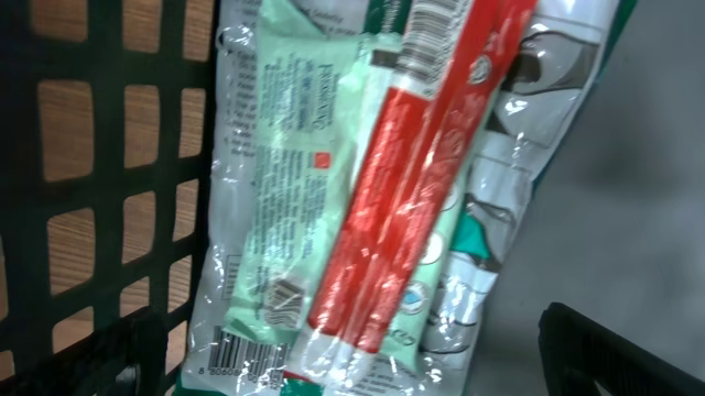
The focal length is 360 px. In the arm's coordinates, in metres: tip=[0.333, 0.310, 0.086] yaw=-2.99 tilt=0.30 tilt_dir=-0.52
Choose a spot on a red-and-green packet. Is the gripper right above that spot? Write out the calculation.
Red-and-green packet: at (386, 221)
Going straight down, the gripper lands at: (369, 278)
Error right in the picture ~ 0.005 m
Error up in the picture ~ 0.019 m
Picture right, in the arm's axes = (cos(yaw), sin(yaw)) = (cos(-2.99), sin(-2.99)) = (-0.989, -0.151)
Picture up, in the arm's axes = (-sin(yaw), cos(yaw)) = (0.151, -0.989)
Move = error right * picture right + error up * picture up = 0.005 * (-0.989, -0.151) + 0.019 * (0.151, -0.989) = (-0.002, -0.020) m
New position = tip + move = (0.333, 0.310) + (-0.002, -0.020) = (0.331, 0.290) m
Distance to move = sqrt((-0.002)**2 + (-0.020)**2) = 0.02010 m
Lined up (within 0.02 m)? 0.02010 >= 0.02, so no
